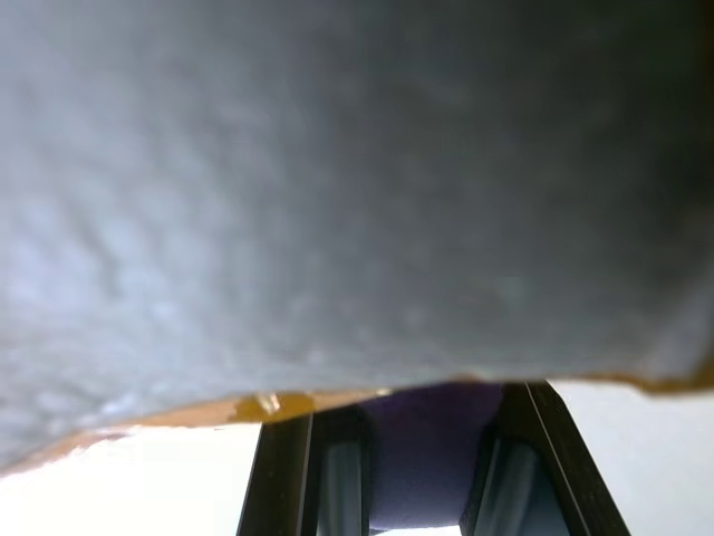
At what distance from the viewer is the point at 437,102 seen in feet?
0.141

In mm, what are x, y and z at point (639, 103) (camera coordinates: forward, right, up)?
(34, 22, 13)

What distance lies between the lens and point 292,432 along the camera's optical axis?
0.065 m

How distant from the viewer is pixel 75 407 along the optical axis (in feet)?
0.177

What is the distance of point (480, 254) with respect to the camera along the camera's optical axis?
0.158ft

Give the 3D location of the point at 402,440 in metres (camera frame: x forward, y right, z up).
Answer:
(0.068, 0.007, -0.027)

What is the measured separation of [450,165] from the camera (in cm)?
4.5

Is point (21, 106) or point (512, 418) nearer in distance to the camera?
point (21, 106)

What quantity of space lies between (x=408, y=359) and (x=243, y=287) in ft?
0.075

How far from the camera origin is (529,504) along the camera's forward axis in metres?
0.067

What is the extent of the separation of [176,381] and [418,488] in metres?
0.042

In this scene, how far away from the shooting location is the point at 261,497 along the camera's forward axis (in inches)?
2.37

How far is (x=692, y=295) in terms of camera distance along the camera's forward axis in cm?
4.2

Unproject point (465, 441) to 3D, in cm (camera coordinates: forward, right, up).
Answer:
(6.8, 1.7, -2.7)

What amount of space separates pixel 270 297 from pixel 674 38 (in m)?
0.044

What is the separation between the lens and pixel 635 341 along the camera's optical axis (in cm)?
5.1

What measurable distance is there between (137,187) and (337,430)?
4.3cm

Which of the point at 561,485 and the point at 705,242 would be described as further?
the point at 561,485

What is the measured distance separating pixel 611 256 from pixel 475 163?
0.017 meters

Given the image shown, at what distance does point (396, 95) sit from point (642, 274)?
0.099ft

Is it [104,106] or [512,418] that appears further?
[512,418]
